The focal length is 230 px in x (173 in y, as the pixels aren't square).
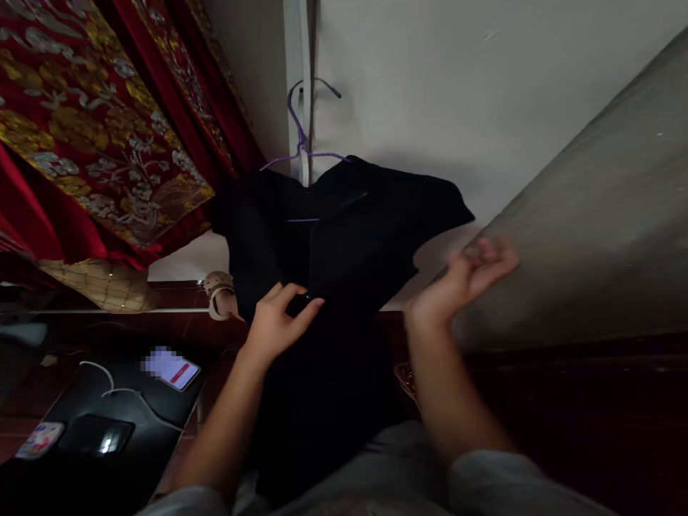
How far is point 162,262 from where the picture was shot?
0.982 m

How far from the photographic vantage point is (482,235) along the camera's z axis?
716 millimetres

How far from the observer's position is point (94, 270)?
32.6 cm

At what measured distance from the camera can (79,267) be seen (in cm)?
30.9

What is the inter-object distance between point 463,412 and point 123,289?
0.626m

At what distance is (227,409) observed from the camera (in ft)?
0.834

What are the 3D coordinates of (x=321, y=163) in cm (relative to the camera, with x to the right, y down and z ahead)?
(-4.6, -23.9, 45.2)

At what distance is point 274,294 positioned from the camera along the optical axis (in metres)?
0.298

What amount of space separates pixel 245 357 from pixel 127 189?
32.3 cm

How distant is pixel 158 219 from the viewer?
0.914ft

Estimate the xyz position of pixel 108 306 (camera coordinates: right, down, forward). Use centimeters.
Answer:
(-56.0, 15.5, 41.8)

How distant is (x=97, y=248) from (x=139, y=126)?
0.206 meters

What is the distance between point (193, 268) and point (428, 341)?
3.721 ft

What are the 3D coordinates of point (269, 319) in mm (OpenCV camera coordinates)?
(-94, 106, 277)

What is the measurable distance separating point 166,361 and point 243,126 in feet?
2.560

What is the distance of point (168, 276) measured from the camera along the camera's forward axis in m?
0.985

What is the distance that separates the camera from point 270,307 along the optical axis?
0.282 meters
